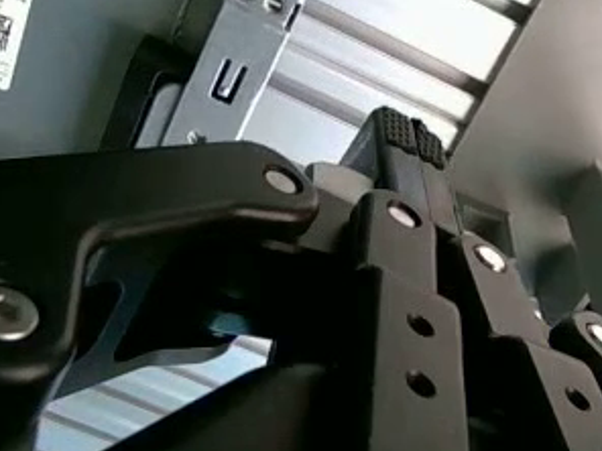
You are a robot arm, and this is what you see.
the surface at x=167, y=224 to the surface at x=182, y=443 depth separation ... 2 cm
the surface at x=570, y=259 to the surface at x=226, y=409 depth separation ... 32 cm
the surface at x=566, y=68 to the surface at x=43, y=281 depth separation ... 28 cm
